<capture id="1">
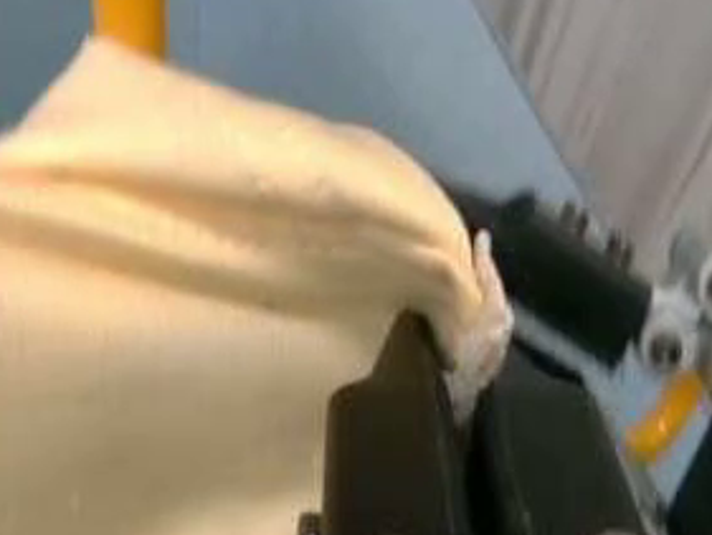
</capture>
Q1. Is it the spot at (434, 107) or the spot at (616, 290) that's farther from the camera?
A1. The spot at (434, 107) is the farther one.

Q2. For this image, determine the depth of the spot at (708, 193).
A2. Somewhere near 975 millimetres.

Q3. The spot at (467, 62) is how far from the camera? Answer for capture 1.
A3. Maybe 544 millimetres.

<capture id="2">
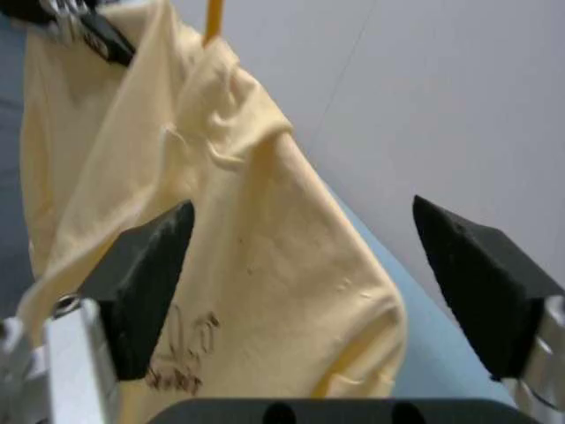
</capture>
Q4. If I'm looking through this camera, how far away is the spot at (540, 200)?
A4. It's 525 millimetres away.

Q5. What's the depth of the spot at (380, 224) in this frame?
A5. I'd estimate 708 millimetres.

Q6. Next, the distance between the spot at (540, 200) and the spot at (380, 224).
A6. Estimated: 299 millimetres.

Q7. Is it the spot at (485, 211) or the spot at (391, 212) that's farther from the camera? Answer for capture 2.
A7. The spot at (391, 212) is the more distant one.

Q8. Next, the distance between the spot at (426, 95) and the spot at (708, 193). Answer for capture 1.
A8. 571 millimetres

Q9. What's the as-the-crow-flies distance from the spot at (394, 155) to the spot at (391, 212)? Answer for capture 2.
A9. Around 103 millimetres, point to point.

